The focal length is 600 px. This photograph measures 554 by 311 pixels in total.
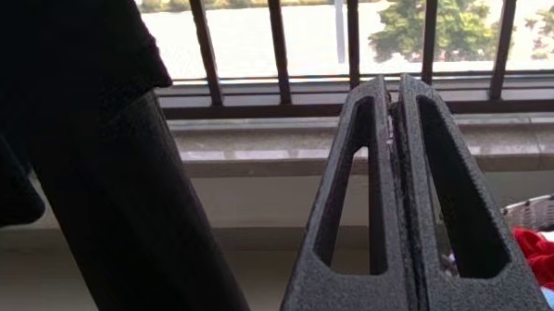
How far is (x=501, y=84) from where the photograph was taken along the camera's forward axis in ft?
3.352

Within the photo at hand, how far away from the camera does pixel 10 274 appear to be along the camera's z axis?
1.294 metres

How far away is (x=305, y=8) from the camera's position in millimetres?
998

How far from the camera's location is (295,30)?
1032 mm

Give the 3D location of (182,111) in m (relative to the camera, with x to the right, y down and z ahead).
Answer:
(-0.172, -0.082, 1.121)

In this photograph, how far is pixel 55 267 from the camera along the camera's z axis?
129.3 centimetres

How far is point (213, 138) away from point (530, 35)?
0.592 metres

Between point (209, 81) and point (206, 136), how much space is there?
0.352 feet

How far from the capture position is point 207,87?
1121 mm

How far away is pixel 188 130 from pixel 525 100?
615mm

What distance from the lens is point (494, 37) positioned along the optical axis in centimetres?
100.0

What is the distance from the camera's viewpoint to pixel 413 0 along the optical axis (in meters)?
0.964

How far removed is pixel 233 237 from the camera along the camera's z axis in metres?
1.263

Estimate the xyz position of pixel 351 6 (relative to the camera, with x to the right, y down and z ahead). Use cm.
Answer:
(11.9, -23.9, 95.0)

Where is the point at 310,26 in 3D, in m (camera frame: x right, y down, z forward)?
(0.058, -0.222, 1.023)
